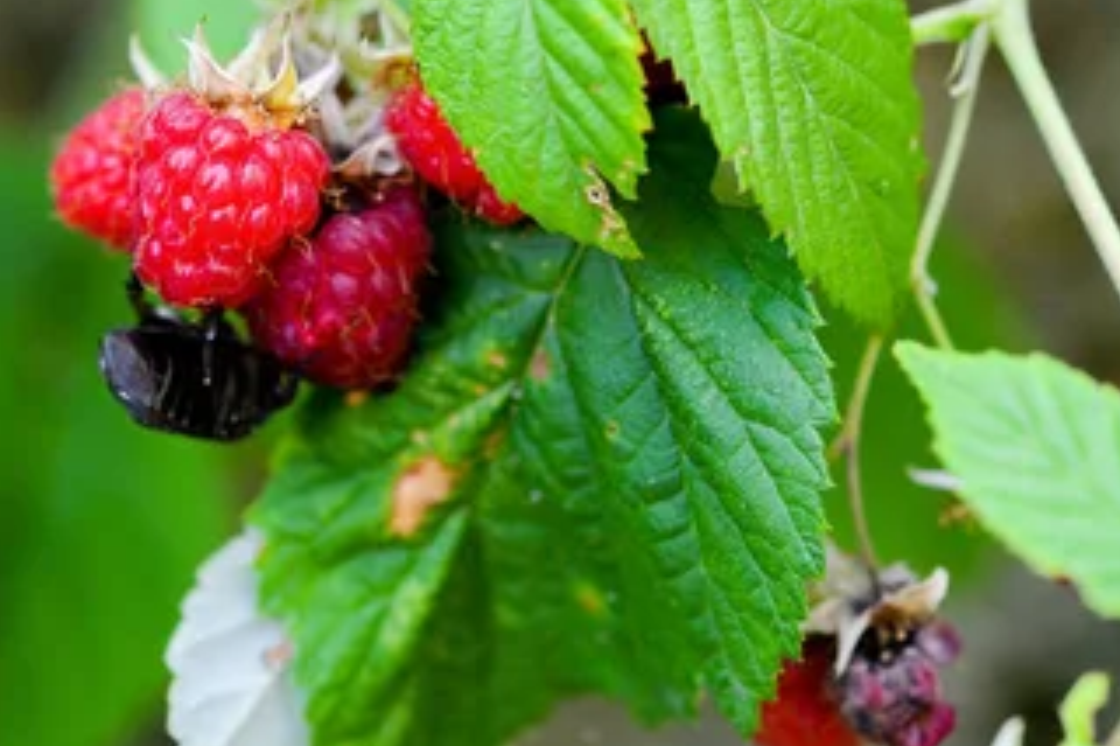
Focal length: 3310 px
Q1. In this picture, how far from the camera is the berry cluster at (278,204) (centimetres)? Leave out the unit.
A1. 24.2

Q2. Could you estimate how far the green leaf at (558,495) is from the camera (centimetres)? Leave out the unit.
A2. 26.3

Q3. How do the point at (456,495) and the point at (1090,548) compare, which is closer to the camera?
A3. point at (1090,548)

Q4. Find the distance between the point at (341,96) and the camera. Answer in centimetres. Leave out the unit.
A4. 26.0

Q5. the depth at the red raspberry at (218,197) (centimetres)? Leave out the unit.
A5. 24.1

Q6. Give me the direct distance from the berry cluster at (278,204) to the red raspberry at (218,197). Answer in centimetres. Leave out the unit.
A6. 0.5

Q7. Guess how far the point at (775,614) is from the lens. Answer in centimetres. Leave out the unit.
A7. 24.6

